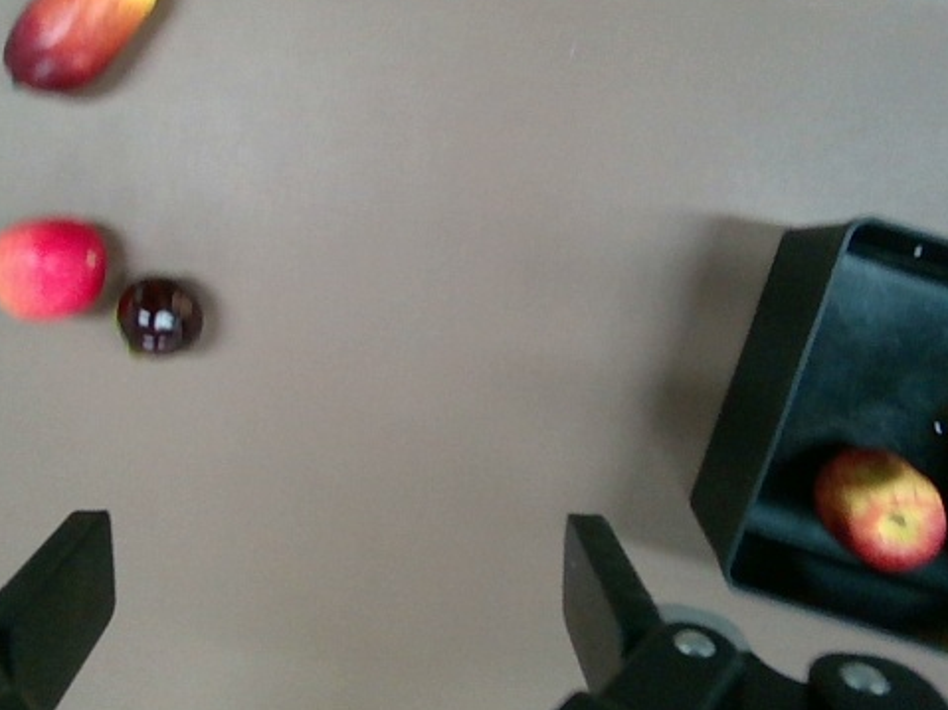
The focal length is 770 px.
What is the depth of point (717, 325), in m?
0.556
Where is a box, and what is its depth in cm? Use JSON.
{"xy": [774, 396], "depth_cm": 47.7}
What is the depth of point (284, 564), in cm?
59.4
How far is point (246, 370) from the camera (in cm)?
58.3
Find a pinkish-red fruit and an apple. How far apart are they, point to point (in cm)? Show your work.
Pinkish-red fruit: pixel (48, 269), depth ≈ 52.0 cm
Apple: pixel (881, 509), depth ≈ 49.4 cm
Gap in the image plane ≈ 57.3 cm
Depth gap = 52.0 - 49.4 = 2.6 cm
Distance = √(gap in the image plane² + depth gap²) = √(57.3² + 2.6²) = 57.4 cm
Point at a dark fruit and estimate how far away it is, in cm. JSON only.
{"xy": [161, 315], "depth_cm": 53.3}
